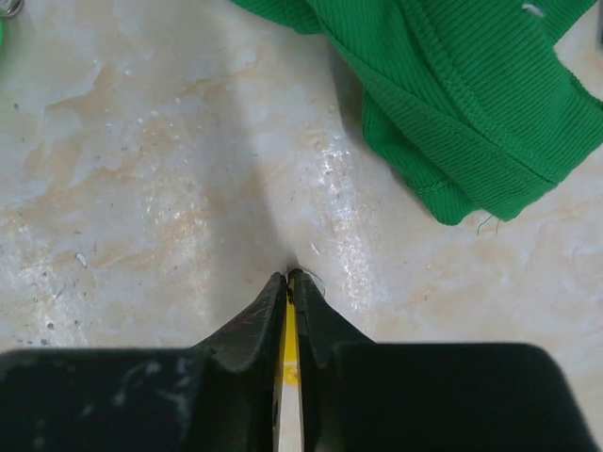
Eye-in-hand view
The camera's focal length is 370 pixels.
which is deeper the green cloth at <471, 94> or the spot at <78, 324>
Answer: The spot at <78, 324>.
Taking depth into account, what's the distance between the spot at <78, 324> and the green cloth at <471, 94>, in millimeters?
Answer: 164 millimeters.
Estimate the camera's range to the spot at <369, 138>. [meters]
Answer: 0.135 meters.
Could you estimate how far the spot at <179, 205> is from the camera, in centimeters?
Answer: 14.4 centimeters.
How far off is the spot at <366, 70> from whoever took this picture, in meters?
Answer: 0.102 meters.
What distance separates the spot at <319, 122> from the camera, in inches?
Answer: 5.7 inches.
